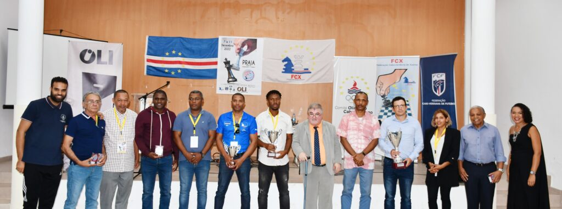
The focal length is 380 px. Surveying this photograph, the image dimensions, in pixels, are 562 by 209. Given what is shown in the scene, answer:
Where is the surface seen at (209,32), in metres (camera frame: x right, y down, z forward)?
(-1.58, -1.60, 8.47)

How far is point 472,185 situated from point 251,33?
5.72 meters

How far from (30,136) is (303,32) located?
5.94 m

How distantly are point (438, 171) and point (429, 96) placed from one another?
353 cm

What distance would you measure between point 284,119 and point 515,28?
521cm

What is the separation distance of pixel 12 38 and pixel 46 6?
1813 millimetres

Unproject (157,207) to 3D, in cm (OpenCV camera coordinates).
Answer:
(-162, 136, 504)

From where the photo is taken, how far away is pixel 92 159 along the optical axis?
12.0 feet

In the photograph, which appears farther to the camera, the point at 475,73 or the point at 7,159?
the point at 7,159

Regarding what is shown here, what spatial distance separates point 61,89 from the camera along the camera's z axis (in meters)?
3.63

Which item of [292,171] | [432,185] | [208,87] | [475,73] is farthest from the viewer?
[208,87]

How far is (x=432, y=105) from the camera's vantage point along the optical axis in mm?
7258

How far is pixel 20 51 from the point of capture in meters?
5.00

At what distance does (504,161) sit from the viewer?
4.07 meters

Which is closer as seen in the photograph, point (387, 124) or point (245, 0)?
point (387, 124)

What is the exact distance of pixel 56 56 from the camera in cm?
725

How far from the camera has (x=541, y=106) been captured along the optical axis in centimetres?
618

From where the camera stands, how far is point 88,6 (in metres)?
8.49

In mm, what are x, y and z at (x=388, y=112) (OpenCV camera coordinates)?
(2167, 155, 7734)

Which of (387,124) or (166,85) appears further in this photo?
(166,85)

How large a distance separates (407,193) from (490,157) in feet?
3.07

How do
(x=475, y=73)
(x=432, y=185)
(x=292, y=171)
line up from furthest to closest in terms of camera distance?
(x=292, y=171) > (x=475, y=73) > (x=432, y=185)

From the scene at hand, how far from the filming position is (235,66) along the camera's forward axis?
27.4 ft
